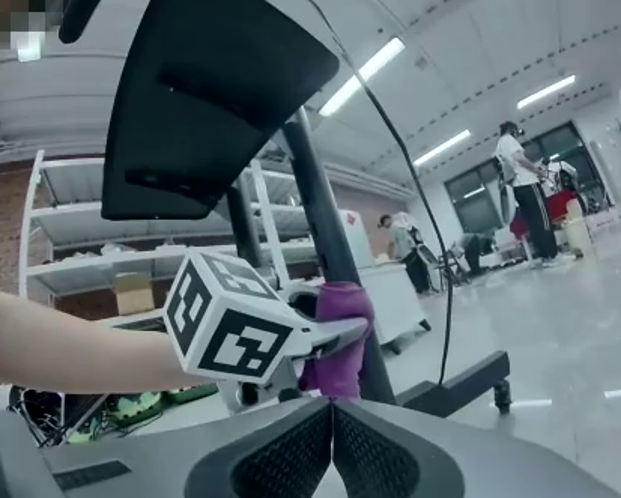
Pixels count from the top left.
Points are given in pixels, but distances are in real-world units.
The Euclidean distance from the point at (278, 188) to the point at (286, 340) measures 285.3 cm.
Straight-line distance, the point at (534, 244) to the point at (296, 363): 323.3 cm.
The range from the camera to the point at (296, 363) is 19.0 cm.
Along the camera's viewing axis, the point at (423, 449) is 4.9 cm out.
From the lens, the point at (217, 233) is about 255.3 cm away.
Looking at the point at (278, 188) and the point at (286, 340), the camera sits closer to the point at (286, 340).
